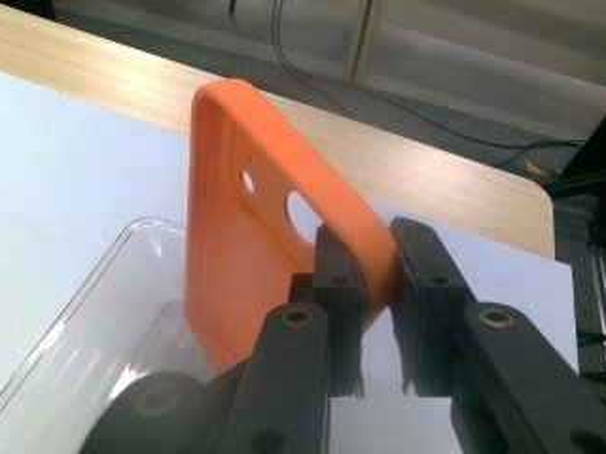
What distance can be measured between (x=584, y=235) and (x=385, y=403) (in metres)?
1.30

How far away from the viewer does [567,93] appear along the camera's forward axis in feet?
5.25

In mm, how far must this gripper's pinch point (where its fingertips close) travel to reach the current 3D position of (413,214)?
204

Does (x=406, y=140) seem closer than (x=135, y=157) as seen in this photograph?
No

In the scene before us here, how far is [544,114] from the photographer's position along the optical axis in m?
1.51

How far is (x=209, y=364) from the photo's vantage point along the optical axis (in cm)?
21.6

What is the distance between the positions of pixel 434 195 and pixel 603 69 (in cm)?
125.3

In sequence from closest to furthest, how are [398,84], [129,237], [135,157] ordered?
[129,237], [135,157], [398,84]

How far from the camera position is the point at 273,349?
0.06 m

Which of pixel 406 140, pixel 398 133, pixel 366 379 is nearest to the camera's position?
pixel 366 379

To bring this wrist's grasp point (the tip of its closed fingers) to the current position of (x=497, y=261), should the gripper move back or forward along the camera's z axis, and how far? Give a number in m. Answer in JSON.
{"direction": "forward", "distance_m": 0.161}

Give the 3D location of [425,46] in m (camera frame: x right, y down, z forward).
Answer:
(0.513, -0.759, 1.684)

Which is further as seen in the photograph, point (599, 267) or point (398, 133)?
point (398, 133)

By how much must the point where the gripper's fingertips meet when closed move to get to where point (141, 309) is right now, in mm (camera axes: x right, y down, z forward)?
(-105, 38, 119)

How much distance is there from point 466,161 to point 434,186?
50 millimetres

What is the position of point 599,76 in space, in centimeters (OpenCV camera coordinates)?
(92.0, -46.9, 120.1)

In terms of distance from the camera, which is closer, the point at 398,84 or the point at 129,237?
the point at 129,237

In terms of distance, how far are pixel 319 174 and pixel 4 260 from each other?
0.23 meters

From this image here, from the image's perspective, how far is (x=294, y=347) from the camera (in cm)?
6.1

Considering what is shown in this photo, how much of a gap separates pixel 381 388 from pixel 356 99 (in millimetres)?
1402

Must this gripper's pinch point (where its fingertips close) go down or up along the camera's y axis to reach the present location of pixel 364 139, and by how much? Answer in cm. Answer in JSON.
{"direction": "up", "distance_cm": 8.5}

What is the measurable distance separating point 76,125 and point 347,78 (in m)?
1.35

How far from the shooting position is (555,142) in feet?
4.82

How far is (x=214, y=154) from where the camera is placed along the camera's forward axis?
0.13 m

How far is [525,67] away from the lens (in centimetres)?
163.0

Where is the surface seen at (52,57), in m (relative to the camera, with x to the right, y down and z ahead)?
(-0.225, -0.153, 0.385)

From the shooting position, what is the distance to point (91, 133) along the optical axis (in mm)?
304
